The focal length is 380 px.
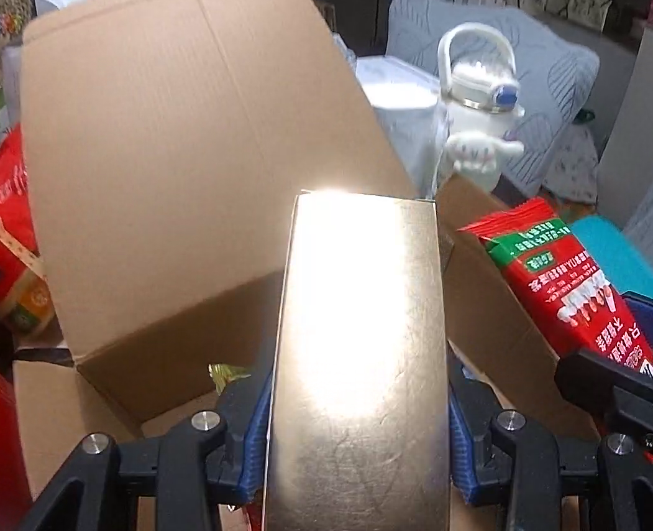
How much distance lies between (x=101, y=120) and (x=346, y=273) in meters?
0.18

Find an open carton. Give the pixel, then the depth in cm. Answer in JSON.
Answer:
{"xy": [182, 175], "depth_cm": 19.3}

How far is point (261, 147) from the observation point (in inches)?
8.24

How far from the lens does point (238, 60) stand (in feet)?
0.70

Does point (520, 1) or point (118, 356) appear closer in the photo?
point (118, 356)

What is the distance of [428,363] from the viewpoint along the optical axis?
8.9 centimetres

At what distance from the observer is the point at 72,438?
127mm

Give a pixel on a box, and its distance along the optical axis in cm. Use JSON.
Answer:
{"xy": [358, 374], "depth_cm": 8.8}

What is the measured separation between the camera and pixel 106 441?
0.07 metres

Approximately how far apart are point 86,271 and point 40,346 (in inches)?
3.22

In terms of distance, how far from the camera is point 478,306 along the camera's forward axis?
229mm

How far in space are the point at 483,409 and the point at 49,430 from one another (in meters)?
0.16

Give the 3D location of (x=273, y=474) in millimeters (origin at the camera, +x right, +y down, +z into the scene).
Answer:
(-13, 48, 78)

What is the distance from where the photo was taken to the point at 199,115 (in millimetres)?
201

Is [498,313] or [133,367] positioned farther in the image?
[498,313]

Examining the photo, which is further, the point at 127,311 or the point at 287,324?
the point at 127,311

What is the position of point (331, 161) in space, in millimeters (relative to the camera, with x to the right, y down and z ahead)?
(3, -62, 221)

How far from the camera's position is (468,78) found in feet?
1.04

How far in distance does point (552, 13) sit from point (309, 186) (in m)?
2.21
